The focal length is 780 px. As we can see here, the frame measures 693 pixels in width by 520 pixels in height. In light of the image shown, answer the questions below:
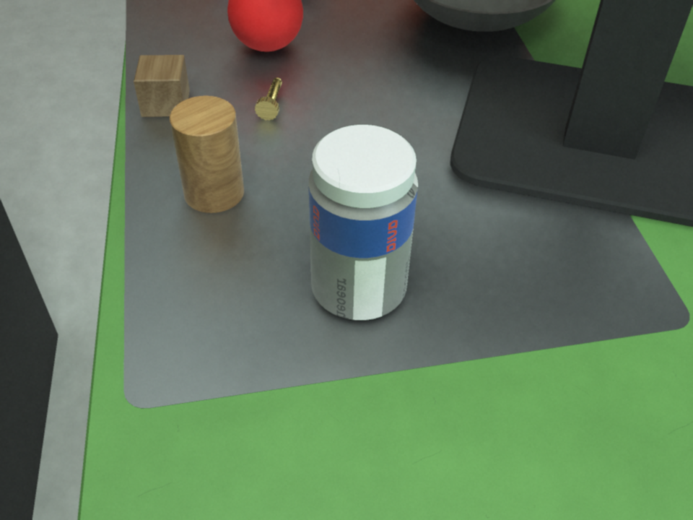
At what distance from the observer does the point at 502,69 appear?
67.8cm

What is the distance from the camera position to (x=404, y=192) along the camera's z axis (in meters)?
0.432

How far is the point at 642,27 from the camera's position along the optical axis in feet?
1.716

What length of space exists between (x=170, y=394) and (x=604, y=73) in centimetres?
36.9

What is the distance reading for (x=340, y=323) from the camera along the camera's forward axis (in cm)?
50.0

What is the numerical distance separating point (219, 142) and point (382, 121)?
169mm

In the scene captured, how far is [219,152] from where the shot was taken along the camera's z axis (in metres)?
0.528

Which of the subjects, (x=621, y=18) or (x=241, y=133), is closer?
(x=621, y=18)

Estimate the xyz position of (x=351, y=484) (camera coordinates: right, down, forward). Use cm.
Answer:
(0.3, 12.3, 42.6)

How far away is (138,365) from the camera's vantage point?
47.6cm

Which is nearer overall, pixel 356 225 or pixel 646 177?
pixel 356 225

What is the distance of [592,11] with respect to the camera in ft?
2.515

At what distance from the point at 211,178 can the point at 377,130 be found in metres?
0.145

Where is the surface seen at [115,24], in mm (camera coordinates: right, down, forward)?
(-704, -720, 2386)

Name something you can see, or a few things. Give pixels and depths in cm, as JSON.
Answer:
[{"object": "bolt", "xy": [269, 102], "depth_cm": 62.8}, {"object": "cube", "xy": [160, 84], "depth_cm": 61.8}]

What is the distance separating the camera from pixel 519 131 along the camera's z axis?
0.620 metres

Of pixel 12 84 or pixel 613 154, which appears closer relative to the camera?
pixel 613 154

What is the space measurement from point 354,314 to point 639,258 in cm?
20.8
